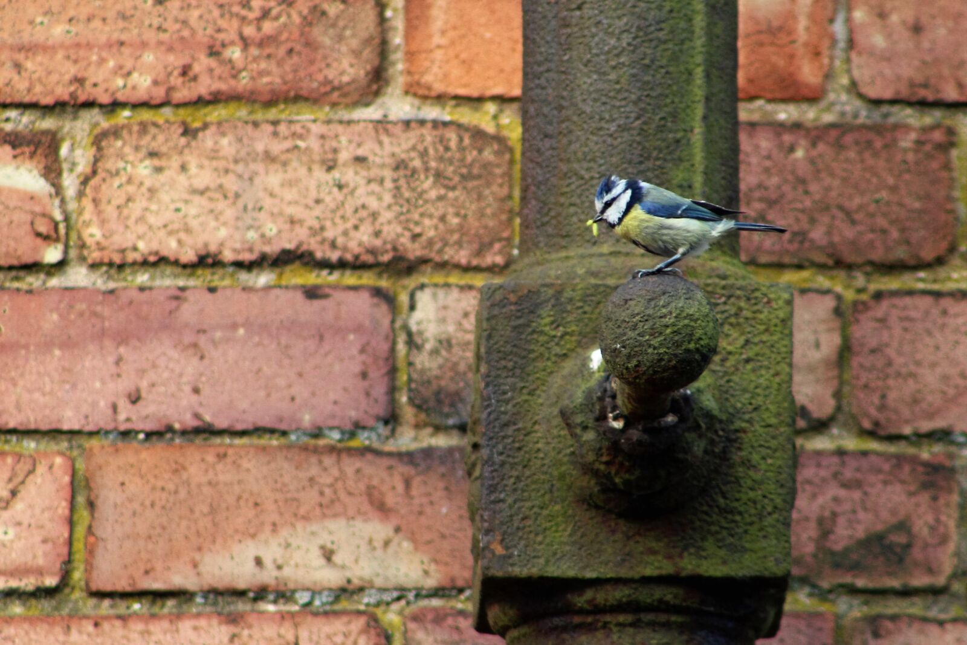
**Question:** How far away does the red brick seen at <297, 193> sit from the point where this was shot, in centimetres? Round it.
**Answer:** Approx. 104 cm

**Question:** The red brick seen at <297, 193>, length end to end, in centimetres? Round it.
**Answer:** Approx. 25 cm

